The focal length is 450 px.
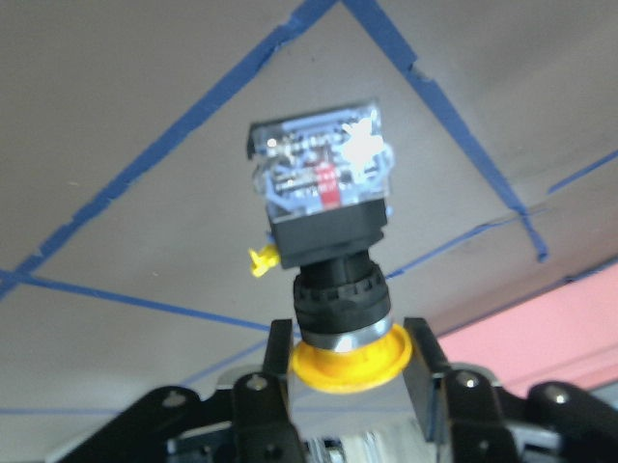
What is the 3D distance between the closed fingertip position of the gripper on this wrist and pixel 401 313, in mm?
341

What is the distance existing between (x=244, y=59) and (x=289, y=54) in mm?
19

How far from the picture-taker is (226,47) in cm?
17.9

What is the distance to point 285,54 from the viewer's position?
0.616 ft

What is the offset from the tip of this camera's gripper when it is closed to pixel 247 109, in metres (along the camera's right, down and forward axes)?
(-0.043, -0.094, 0.048)

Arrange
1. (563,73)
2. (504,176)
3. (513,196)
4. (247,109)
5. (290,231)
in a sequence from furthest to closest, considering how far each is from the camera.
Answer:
(513,196), (504,176), (563,73), (247,109), (290,231)

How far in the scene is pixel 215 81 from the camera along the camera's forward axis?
0.625 feet

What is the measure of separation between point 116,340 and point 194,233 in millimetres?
163

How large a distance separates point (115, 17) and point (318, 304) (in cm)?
12.5

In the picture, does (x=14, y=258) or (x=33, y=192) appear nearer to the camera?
(x=33, y=192)

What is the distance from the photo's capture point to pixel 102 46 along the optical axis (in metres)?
0.167

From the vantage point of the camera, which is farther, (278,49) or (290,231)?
(278,49)

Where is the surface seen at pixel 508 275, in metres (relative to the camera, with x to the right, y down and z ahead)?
(0.199, 0.047, 0.468)

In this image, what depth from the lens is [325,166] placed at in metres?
0.112

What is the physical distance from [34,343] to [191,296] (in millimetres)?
128

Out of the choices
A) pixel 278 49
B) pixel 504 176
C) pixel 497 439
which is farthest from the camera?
pixel 504 176

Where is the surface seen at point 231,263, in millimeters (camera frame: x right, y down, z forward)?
(-60, 24, 315)

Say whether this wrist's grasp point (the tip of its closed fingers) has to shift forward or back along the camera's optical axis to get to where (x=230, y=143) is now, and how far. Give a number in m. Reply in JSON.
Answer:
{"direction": "forward", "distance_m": 0.062}

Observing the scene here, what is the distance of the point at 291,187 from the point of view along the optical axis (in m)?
0.111

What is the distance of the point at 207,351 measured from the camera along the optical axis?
17.47 inches

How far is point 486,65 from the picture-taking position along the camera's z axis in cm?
21.9

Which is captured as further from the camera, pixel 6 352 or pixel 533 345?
pixel 533 345

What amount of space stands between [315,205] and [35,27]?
4.87 inches

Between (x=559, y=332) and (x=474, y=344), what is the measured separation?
9.8 centimetres

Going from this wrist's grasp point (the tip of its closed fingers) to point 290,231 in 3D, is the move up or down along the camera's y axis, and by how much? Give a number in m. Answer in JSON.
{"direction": "up", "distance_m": 0.038}

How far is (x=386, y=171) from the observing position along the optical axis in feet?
0.381

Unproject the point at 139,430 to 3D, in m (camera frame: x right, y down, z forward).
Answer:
(-0.037, 0.041, 0.093)
